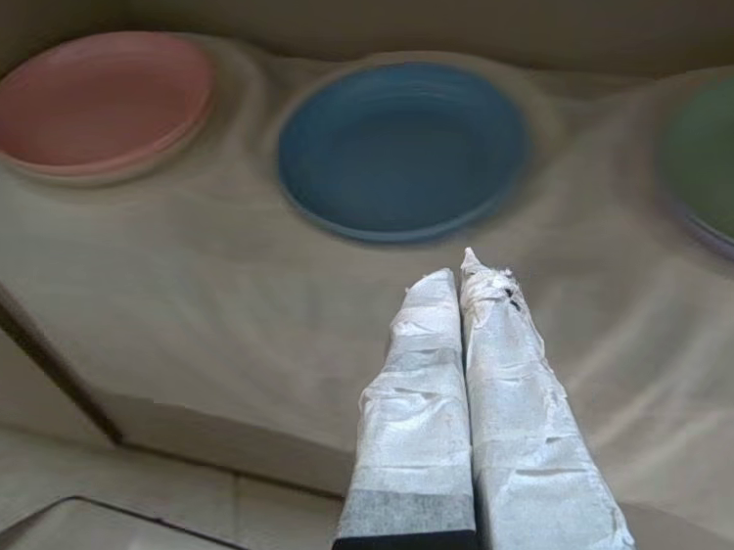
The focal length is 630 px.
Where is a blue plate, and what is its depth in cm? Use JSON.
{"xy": [402, 149], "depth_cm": 52.3}
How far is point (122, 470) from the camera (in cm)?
88.9
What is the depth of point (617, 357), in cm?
43.1
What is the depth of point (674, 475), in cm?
48.6
